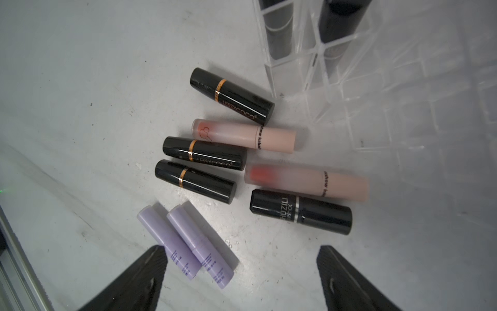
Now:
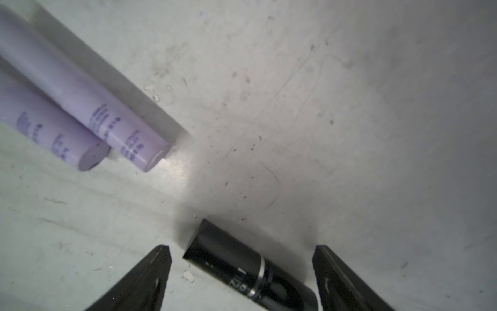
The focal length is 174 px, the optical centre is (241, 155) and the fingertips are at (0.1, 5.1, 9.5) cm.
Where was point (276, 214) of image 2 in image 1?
out of view
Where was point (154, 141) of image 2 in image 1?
[228, 273]
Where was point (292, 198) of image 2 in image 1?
out of view
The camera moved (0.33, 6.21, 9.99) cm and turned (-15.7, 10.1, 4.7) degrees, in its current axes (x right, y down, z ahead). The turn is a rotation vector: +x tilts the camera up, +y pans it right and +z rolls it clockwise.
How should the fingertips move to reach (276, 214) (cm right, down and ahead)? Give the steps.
Same point in image 1: out of view, so can't triangulate
Estimated depth ≈ 9.6 cm
Right of the camera ≈ 1.9 cm
Down from the camera ≈ 3.0 cm
Offset = (right, down, depth) − fingertips = (1.9, 3.0, 9.6) − (0.1, 5.1, 9.5) = (1.8, -2.1, 0.1) cm
If I closed now, would that point be between the fingertips? no
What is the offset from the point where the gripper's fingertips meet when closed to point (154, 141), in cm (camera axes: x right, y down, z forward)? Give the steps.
Same point in image 1: (228, 273)
Lens distortion: small, but non-square pixels can throw off triangulation
Estimated depth ≈ 7.6 cm
Right of the camera = (x − centre x) × depth ÷ focal length = (154 − 241) × 7.6 ÷ 174 = -3.8 cm
Down from the camera = (y − centre y) × depth ÷ focal length = (141 − 155) × 7.6 ÷ 174 = -0.6 cm
Offset = (right, down, depth) − fingertips = (-3.8, -0.6, 7.6) − (0.1, 5.1, 9.5) = (-3.9, -5.7, -1.9) cm
If I closed now, would that point be between the fingertips? no
